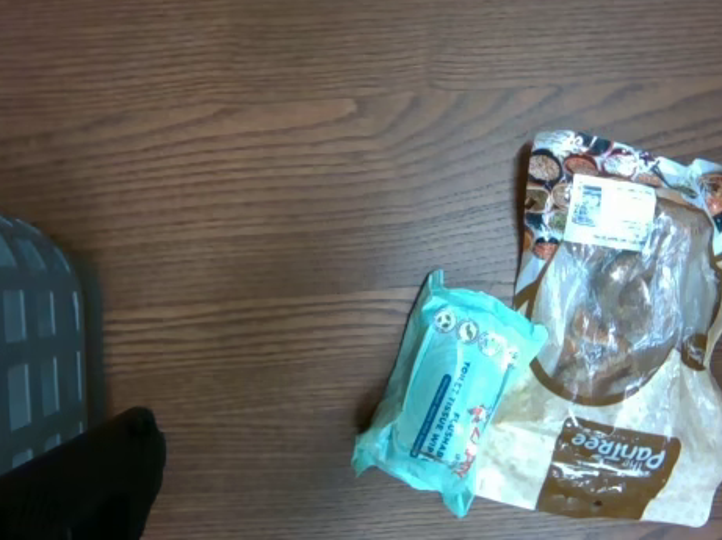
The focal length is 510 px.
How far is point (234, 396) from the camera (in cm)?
31.3
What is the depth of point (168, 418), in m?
0.31
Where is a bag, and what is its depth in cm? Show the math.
Position in the image: (470, 345)
Opposite edges: (407, 482), (491, 296)
Size in the image = sqrt((491 - 407)^2 + (482 - 296)^2) = 204 px
True size: about 11.7 cm
Distance = focal length * true size / size in the image = 510 * 11.7 / 204 = 29.2 cm
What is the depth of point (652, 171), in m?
0.30
